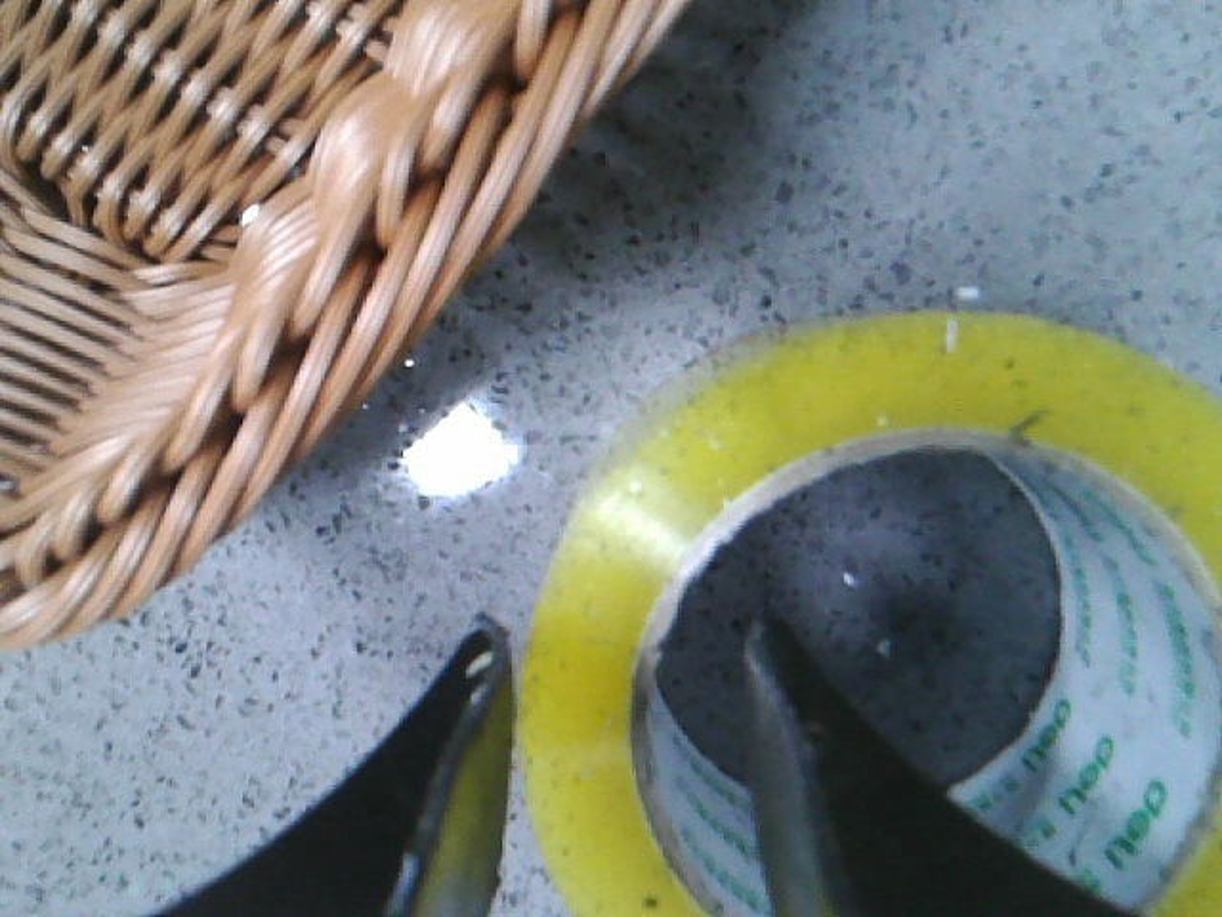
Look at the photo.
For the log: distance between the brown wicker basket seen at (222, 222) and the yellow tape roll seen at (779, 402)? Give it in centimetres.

9.6 cm.

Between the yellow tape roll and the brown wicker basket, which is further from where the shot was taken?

The brown wicker basket.

